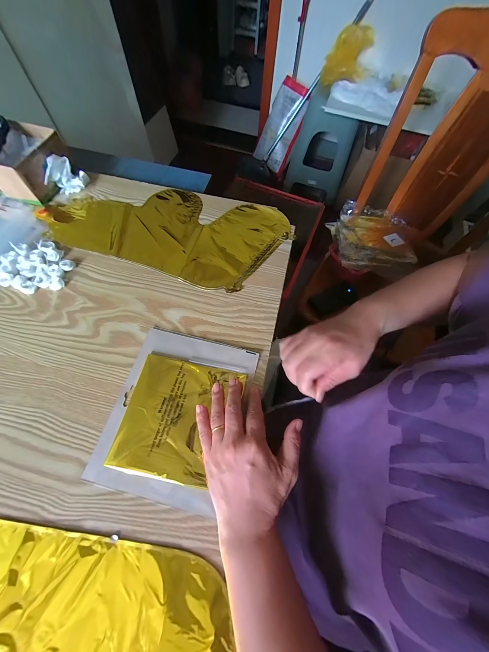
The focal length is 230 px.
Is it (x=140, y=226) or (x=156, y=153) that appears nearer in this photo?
(x=140, y=226)

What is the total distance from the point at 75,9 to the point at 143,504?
1.704m

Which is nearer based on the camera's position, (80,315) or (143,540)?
(143,540)

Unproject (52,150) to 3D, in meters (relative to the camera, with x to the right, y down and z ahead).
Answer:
(-0.372, -0.339, 0.454)

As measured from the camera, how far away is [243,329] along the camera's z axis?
354 mm

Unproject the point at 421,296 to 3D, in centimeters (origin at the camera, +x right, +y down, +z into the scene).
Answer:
(22.3, -3.8, 29.6)

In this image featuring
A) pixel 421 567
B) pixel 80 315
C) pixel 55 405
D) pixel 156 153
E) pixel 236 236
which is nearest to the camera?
pixel 421 567

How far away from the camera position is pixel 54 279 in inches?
14.68

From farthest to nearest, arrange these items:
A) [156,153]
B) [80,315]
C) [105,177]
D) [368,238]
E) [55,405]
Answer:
[156,153] → [368,238] → [105,177] → [80,315] → [55,405]

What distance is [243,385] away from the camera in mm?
308

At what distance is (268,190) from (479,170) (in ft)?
2.136

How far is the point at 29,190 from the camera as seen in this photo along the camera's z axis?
426 mm

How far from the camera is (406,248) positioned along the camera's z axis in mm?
766

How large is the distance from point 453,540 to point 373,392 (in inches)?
4.44

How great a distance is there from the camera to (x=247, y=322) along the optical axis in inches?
14.18

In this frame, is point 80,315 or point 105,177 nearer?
point 80,315

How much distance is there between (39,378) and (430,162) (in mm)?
1087

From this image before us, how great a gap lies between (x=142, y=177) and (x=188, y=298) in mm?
391

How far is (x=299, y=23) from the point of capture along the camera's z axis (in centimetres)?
144.6

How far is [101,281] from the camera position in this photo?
385 millimetres

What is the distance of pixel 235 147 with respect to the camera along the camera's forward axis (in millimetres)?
2031

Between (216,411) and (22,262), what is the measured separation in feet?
1.321

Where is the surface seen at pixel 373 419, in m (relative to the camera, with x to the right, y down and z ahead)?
(0.123, 0.089, 0.224)
